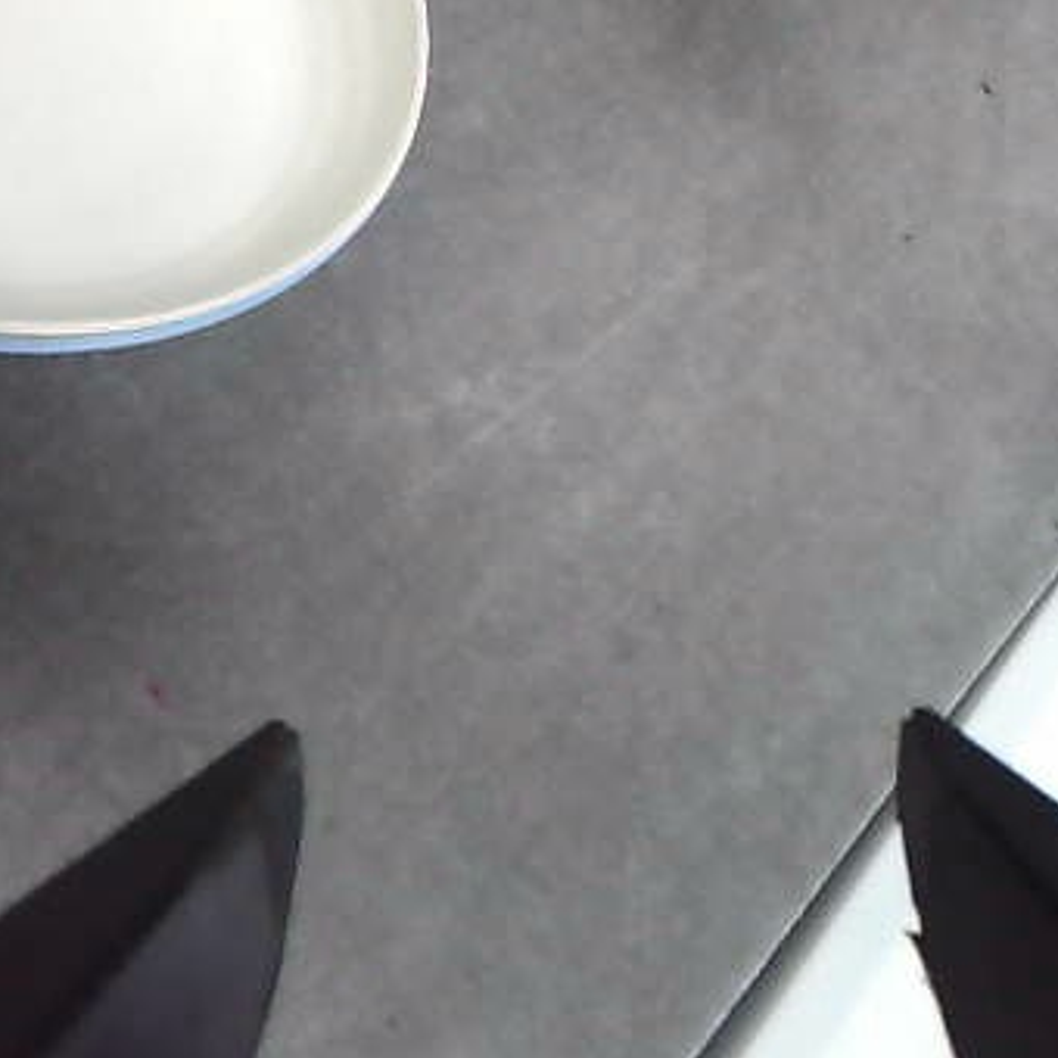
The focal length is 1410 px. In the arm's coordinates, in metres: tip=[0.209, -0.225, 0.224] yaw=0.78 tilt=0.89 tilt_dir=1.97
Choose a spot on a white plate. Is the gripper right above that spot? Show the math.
White plate: pixel (10, 35)
Where the gripper would land: (204, 961)
Offset right in the picture: about -0.070 m
Offset up in the picture: about 0.196 m
Picture right, in the arm's axes = (cos(yaw), sin(yaw)) = (cos(0.78), sin(0.78)) = (0.711, 0.703)
Picture up, in the arm's axes = (-sin(yaw), cos(yaw)) = (-0.703, 0.711)
Move = offset right * picture right + offset up * picture up = -0.070 * (0.711, 0.703) + 0.196 * (-0.703, 0.711) = (-0.188, 0.090) m
Goal = tip + move = (0.209, -0.225) + (-0.188, 0.090) = (0.021, -0.135) m
Distance to move = sqrt((-0.188)^2 + 0.090^2) = 0.208 m
Lined up (within 0.02 m)? 0.208 >= 0.02, so no
